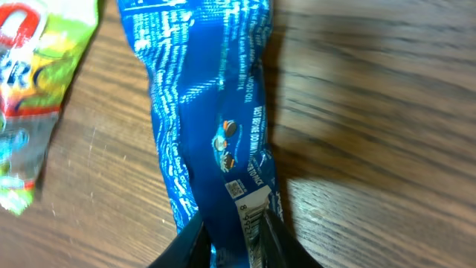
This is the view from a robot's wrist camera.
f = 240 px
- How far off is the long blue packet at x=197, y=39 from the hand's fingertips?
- approximately 6.8 cm
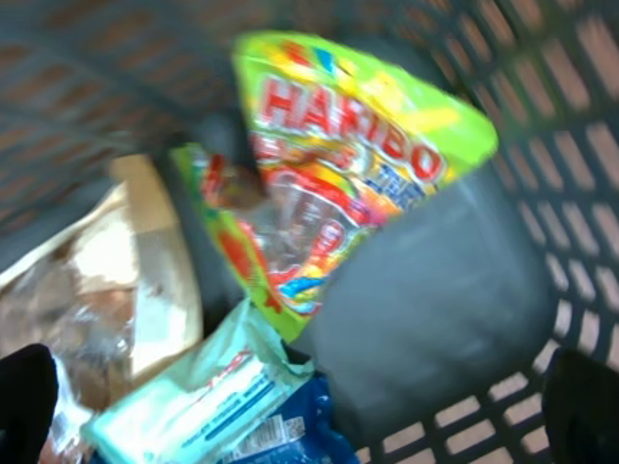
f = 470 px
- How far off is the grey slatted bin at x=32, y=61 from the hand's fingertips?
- approximately 14.1 cm
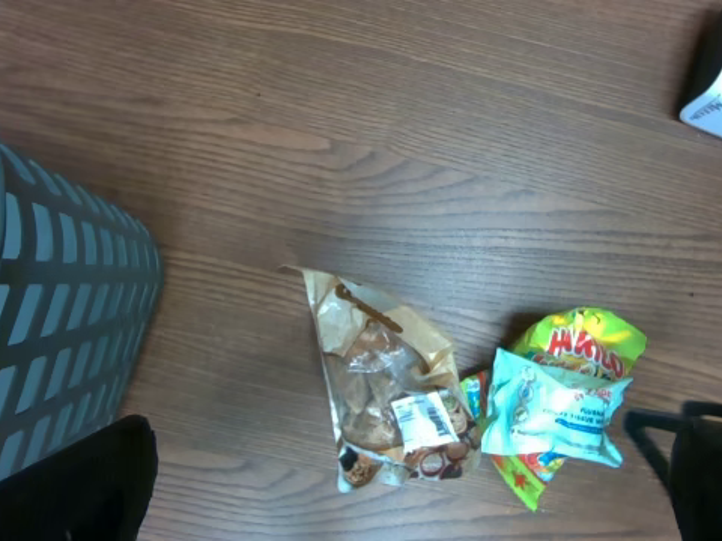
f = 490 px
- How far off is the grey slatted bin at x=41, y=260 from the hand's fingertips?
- approximately 19.9 cm
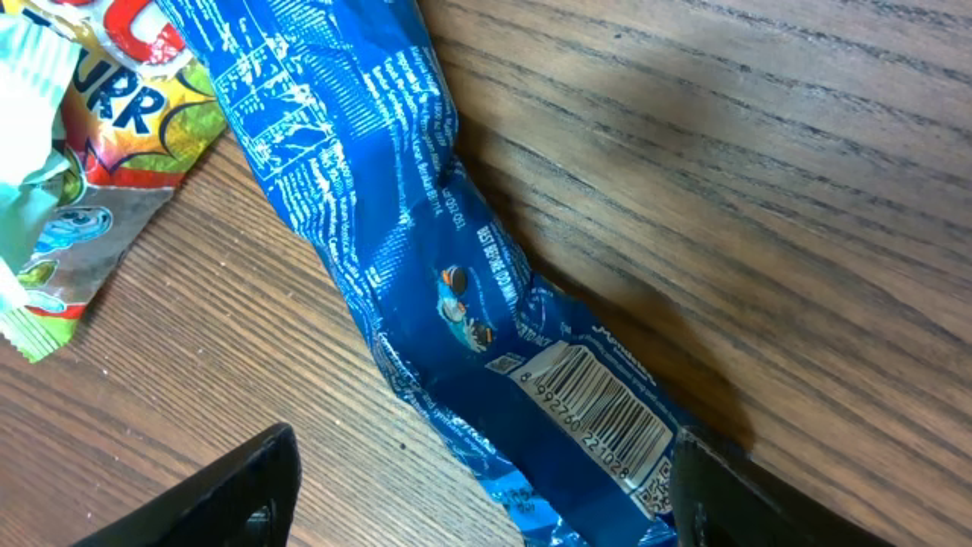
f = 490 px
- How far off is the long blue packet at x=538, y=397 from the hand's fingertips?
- approximately 1.6 cm
